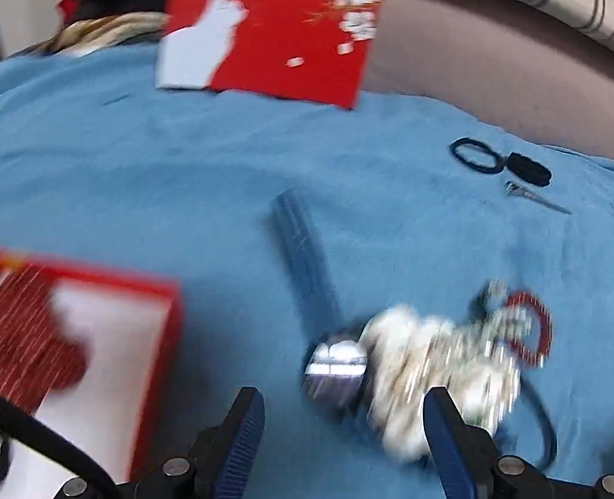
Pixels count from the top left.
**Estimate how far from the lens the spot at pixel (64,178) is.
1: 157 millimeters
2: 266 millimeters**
2

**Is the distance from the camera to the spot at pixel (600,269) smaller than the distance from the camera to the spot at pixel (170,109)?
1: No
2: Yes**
2

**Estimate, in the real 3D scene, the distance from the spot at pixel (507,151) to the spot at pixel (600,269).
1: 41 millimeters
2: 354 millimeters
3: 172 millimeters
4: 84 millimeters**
3

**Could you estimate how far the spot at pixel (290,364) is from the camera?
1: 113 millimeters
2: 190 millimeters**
2

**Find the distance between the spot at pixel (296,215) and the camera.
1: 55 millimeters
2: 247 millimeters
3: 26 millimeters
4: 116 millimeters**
2

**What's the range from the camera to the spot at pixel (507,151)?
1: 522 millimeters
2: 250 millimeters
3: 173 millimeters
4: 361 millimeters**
4

